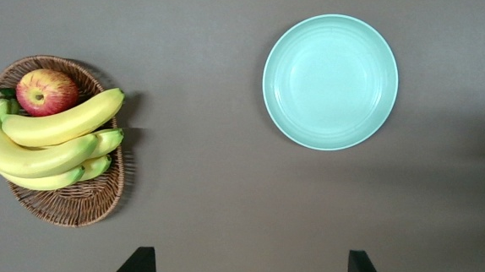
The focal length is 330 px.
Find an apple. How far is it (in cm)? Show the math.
Location: (46, 92)
Edge pixels: (43, 68), (50, 114)
Size in pixels = sqrt((50 - 43)**2 + (114 - 68)**2) = 47 px
Physical size ~ 6.6 cm
Depth = focal length * physical size / size in pixels = 330 * 6.6 / 47 = 46.3 cm
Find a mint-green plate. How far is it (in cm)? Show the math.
Location: (331, 73)
Edge pixels: (330, 14), (330, 149)
Size in pixels = 149 - 14 = 135 px
Physical size ~ 19.8 cm
Depth = focal length * physical size / size in pixels = 330 * 19.8 / 135 = 48.4 cm
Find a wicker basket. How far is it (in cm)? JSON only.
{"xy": [83, 204], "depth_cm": 56.2}
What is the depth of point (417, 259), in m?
0.56
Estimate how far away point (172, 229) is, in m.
0.58
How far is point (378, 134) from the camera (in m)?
0.52
